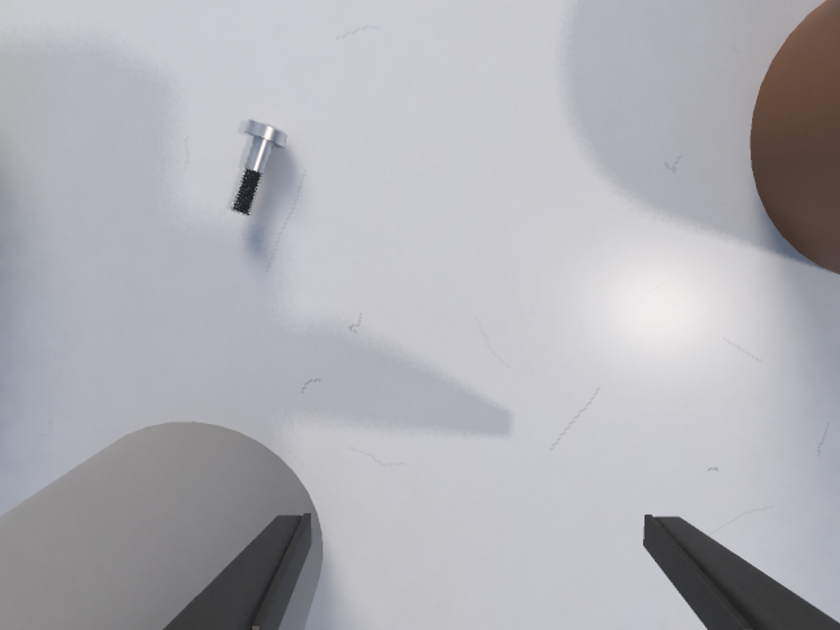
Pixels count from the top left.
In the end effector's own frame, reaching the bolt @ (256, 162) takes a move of 0.05 m left, 0.07 m up and 0.03 m forward.
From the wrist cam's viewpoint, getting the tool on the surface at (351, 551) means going down.
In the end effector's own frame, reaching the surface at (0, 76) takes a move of 0.11 m left, 0.09 m up and 0.04 m forward.
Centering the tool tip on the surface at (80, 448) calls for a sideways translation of 0.10 m left.
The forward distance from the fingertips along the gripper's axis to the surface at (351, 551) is 0.04 m.
